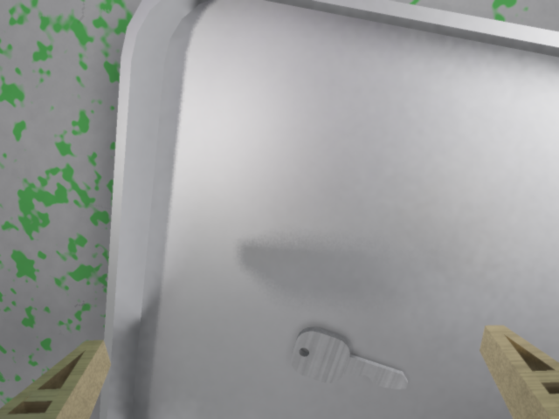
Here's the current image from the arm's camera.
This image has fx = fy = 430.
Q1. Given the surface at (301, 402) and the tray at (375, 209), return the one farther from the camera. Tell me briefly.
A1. The surface at (301, 402).

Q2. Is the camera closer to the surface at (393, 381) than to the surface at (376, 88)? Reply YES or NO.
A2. NO.

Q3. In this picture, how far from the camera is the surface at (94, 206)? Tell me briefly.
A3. 170 mm.

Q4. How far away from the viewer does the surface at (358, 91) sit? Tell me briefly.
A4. 134 mm from the camera.

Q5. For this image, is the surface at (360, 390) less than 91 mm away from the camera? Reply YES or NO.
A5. NO.

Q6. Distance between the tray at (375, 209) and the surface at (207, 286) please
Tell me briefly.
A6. Looks like 71 mm.

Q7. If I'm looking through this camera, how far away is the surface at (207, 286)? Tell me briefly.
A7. Looks like 167 mm.

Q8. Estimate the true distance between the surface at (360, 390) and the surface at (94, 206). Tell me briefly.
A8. About 127 mm.

